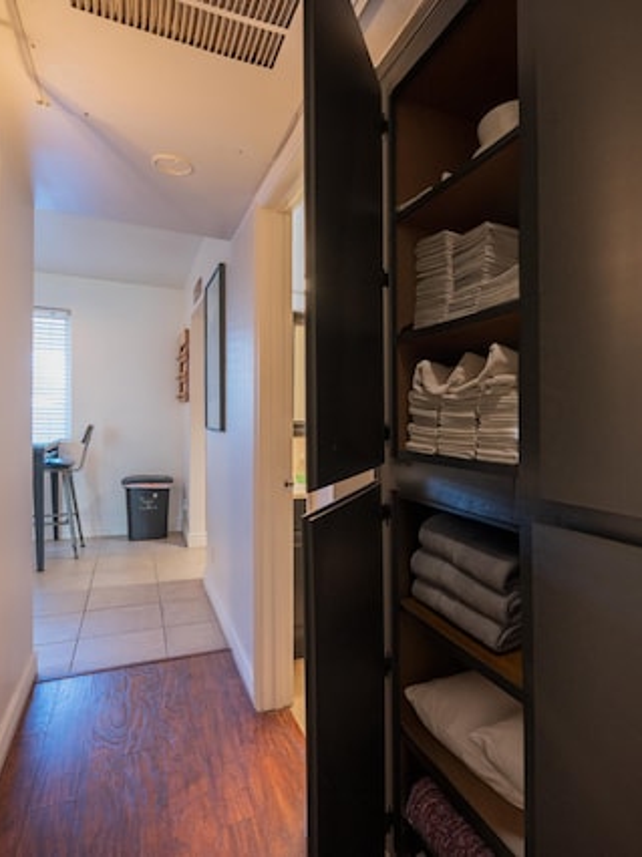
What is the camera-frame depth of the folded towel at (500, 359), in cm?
90.9
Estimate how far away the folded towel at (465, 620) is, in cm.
100.0
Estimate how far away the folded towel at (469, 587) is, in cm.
101.9
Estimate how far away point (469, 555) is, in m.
1.053
